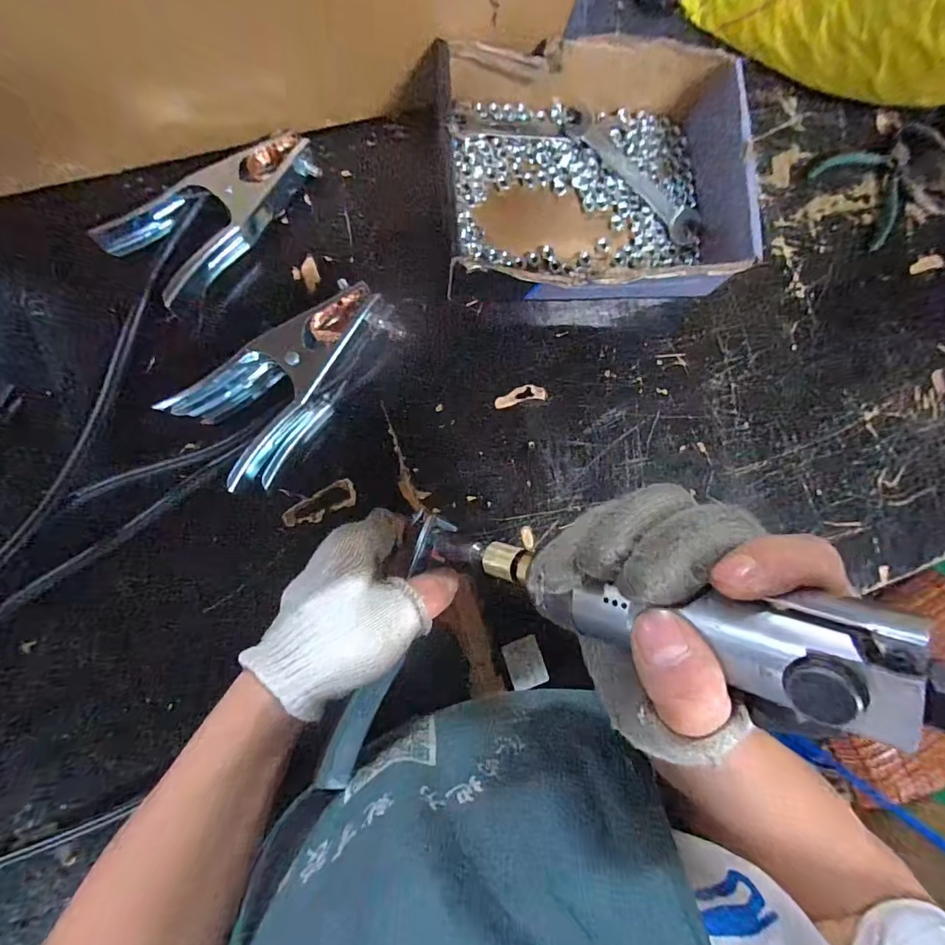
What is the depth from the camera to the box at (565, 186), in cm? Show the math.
Edges: (445, 165), (756, 165)
Actual size across the line of sight ≈ 25.5 cm
Size in pixels = 756 − 445 = 311 px
Focal length ≈ 460 px
Distance from the camera = focal length × actual size ÷ size in pixels = 460 × 25.5 ÷ 311 = 37.7 cm
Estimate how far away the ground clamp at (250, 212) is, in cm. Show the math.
Edges: (105, 252), (308, 139)
Actual size across the line of sight ≈ 17.4 cm
Size in pixels = √((308 − 105)² + (252 − 139)²) = 232 px
Distance from the camera = focal length × actual size ÷ size in pixels = 460 × 17.4 ÷ 232 = 34.5 cm
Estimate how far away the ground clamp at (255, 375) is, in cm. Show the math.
Edges: (171, 415), (367, 285)
Actual size across the line of sight ≈ 17.3 cm
Size in pixels = √((367 − 171)² + (415 − 285)²) = 235 px
Distance from the camera = focal length × actual size ÷ size in pixels = 460 × 17.3 ÷ 235 = 33.9 cm
